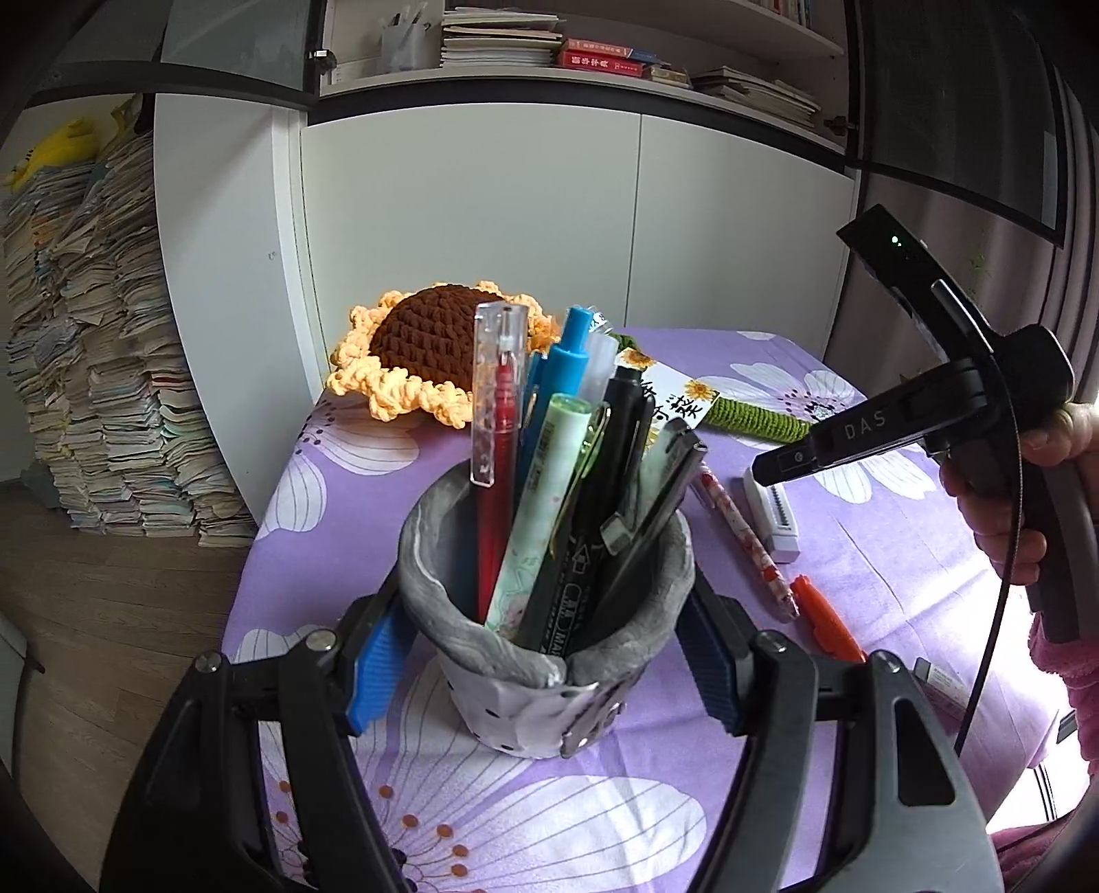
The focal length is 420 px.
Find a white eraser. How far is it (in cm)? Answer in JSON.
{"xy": [773, 516], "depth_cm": 23.2}
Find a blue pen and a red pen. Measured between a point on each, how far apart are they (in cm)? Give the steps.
Blue pen: pixel (562, 367), depth ≈ 9.8 cm
Red pen: pixel (498, 323), depth ≈ 8.9 cm
Gap in the image plane ≈ 1.7 cm
Depth gap = 9.8 - 8.9 = 0.9 cm
Distance = sqrt(gap in the image plane^2 + depth gap^2) = sqrt(1.7^2 + 0.9^2) = 1.9 cm
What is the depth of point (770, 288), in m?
0.732
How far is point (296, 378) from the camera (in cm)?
58.3
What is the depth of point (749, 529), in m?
0.229
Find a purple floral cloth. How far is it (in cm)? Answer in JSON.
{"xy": [661, 786], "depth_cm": 12.3}
